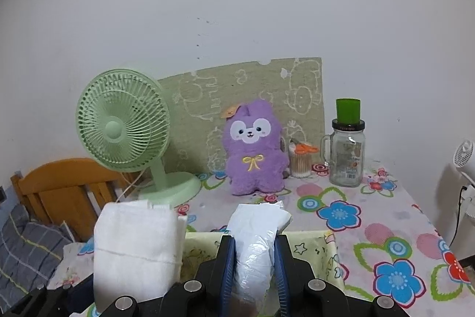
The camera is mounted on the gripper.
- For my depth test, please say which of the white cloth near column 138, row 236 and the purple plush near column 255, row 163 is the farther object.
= purple plush
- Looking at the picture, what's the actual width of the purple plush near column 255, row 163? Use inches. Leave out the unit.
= 4.7
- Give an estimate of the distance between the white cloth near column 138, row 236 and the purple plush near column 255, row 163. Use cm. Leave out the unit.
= 35.5
